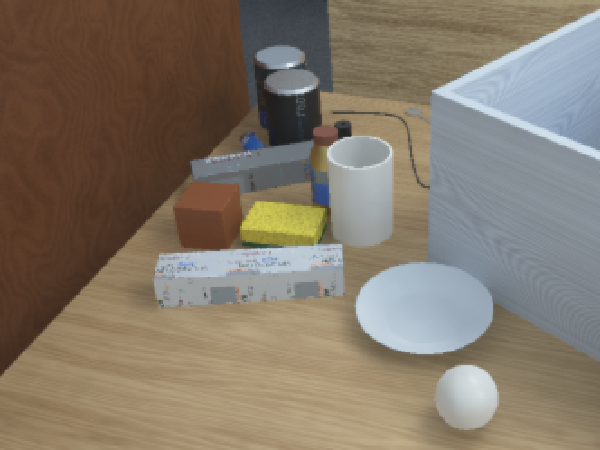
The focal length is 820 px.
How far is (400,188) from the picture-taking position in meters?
1.07

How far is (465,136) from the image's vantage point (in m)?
0.80

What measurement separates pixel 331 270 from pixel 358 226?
0.10 m

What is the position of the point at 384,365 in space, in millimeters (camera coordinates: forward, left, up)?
(812, -83, -139)

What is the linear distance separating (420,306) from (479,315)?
0.07 m

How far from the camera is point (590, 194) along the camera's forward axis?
0.71 metres

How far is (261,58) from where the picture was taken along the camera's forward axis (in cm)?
116.6

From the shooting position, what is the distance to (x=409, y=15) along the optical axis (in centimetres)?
149.1

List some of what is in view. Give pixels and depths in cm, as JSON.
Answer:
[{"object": "sponge", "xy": [282, 225], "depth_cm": 97.3}, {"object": "mug", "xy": [360, 190], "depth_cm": 92.8}]

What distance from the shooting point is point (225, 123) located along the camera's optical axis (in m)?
1.33

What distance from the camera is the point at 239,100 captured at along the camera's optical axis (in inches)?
53.55

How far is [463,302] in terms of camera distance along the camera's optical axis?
86.7 cm

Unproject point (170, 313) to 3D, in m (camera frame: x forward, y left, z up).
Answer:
(0.904, 0.135, -0.094)
